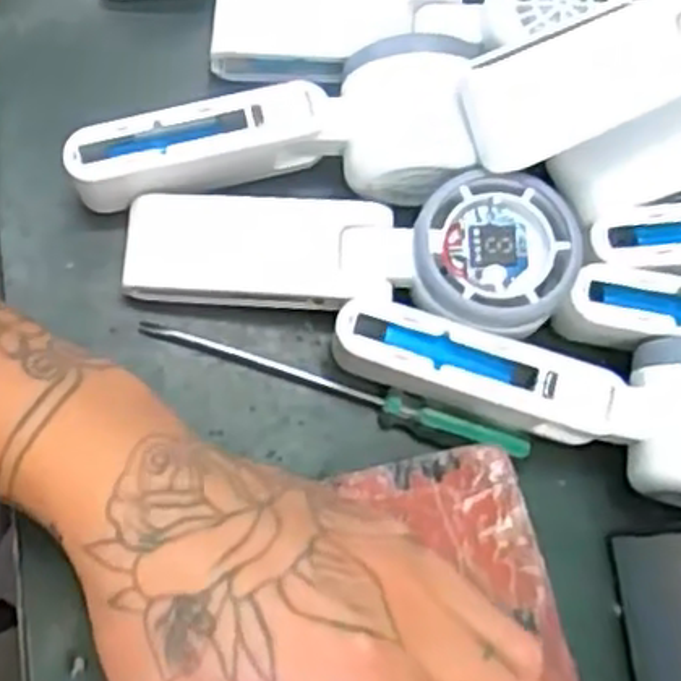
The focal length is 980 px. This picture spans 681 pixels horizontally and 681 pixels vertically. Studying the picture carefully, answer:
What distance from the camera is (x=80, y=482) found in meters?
0.287

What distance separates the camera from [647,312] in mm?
378

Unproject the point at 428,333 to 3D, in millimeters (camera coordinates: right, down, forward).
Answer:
(31, -4, 368)

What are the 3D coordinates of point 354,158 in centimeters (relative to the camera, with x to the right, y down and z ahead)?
(0.5, -7.0, 37.7)

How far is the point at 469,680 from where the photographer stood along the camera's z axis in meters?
0.279

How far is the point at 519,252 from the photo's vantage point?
36.4cm

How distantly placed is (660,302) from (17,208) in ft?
0.822

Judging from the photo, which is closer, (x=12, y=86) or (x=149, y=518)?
(x=149, y=518)

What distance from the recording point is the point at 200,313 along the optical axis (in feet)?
1.295

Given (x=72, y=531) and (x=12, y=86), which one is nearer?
(x=72, y=531)

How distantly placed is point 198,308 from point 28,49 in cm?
13.9

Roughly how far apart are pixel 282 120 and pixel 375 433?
12.6 cm

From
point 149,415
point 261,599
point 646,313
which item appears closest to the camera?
point 261,599

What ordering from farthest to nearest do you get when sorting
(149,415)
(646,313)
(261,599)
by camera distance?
(646,313)
(149,415)
(261,599)

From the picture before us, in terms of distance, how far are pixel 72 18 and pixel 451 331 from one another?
0.214 metres

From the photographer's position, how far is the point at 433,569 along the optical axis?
0.299 meters

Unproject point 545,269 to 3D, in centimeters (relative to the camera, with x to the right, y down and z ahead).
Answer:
(7.2, -2.6, 36.5)

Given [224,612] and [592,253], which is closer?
[224,612]

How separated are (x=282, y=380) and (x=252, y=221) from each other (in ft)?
0.209

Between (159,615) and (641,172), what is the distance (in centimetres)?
26.1

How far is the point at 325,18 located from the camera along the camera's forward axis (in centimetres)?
41.2

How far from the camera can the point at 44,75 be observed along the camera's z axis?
16.09 inches

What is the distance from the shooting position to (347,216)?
0.380 m
